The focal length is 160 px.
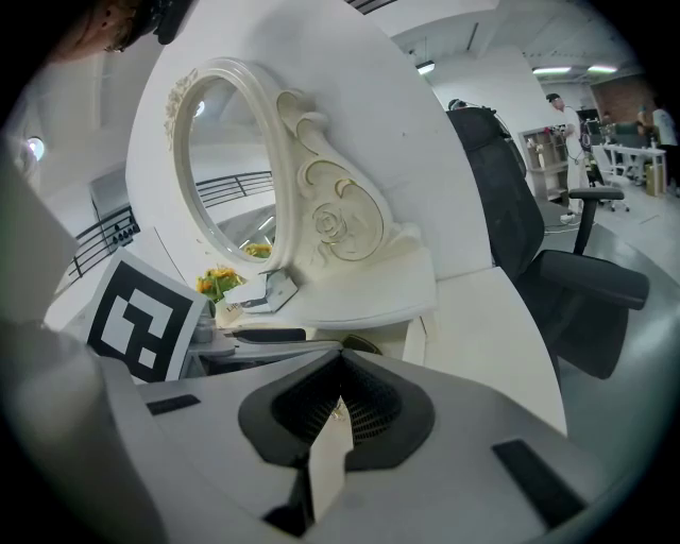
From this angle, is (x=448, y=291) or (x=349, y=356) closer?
(x=349, y=356)

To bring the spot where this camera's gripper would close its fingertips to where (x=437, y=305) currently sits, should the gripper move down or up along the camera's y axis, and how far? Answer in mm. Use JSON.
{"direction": "up", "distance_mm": 22}

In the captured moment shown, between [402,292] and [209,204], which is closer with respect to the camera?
[402,292]

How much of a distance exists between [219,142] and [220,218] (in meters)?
1.96

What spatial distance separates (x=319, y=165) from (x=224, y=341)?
0.25 metres

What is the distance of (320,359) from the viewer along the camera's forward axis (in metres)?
0.09

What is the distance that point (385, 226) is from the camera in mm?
232

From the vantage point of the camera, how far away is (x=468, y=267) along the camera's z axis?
9.55 inches

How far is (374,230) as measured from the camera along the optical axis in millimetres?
243

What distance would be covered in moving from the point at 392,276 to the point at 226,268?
1.764 feet

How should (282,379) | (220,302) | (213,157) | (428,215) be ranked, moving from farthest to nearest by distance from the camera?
(213,157)
(220,302)
(428,215)
(282,379)

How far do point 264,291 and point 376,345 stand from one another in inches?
9.36

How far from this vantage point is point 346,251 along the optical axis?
0.29 meters

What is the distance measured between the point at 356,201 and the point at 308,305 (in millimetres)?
189

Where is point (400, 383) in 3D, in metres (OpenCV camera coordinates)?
(0.027, 0.051, 0.063)

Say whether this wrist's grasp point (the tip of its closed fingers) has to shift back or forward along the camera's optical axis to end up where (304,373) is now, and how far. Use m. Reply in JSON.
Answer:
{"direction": "back", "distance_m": 0.033}

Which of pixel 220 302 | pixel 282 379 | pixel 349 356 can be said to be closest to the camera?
pixel 282 379

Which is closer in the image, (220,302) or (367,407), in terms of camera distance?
(367,407)

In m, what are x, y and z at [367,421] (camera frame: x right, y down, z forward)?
(0.015, 0.085, 0.072)

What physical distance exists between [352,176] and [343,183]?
0.66 inches

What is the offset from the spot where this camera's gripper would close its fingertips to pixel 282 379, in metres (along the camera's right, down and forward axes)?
(-0.022, -0.001, -0.039)

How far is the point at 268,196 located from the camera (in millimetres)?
4395

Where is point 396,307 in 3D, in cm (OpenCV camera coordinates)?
(5.6, 3.6, 15.5)

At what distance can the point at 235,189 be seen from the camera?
12.152 feet

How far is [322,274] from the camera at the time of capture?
1.129ft

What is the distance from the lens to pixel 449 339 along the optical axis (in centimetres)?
18.0

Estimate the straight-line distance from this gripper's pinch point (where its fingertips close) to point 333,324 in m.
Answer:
0.09
